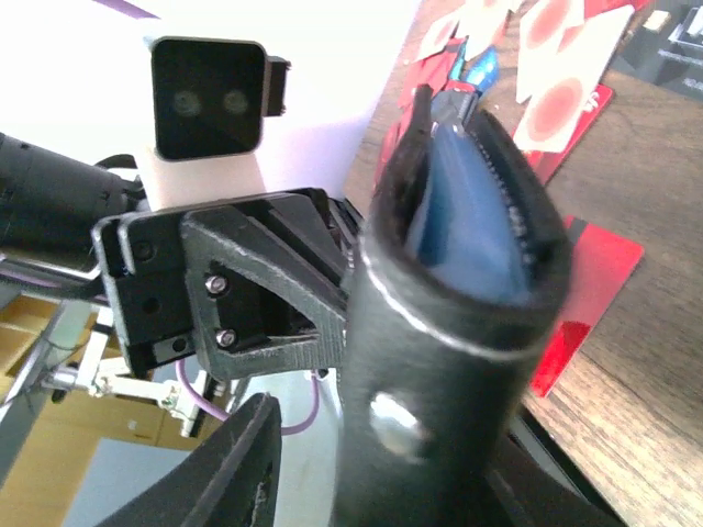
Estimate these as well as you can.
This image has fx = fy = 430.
Query: Which is the closer of the two, the spot at pixel x=624, y=52 or the spot at pixel x=36, y=116?
1: the spot at pixel x=36, y=116 2: the spot at pixel x=624, y=52
Result: 2
Query: Which is the closer of the two, the spot at pixel x=145, y=77 or the spot at pixel x=560, y=167?
1: the spot at pixel x=560, y=167 2: the spot at pixel x=145, y=77
Result: 2
Query: Which is the closer of the two, the spot at pixel x=599, y=149 or the spot at pixel x=137, y=462?
1: the spot at pixel x=137, y=462 2: the spot at pixel x=599, y=149
Result: 2
Query: please estimate depth for the spot at pixel x=80, y=493
1: 1.900 m 2: 1.172 m 3: 3.081 m
Result: 3
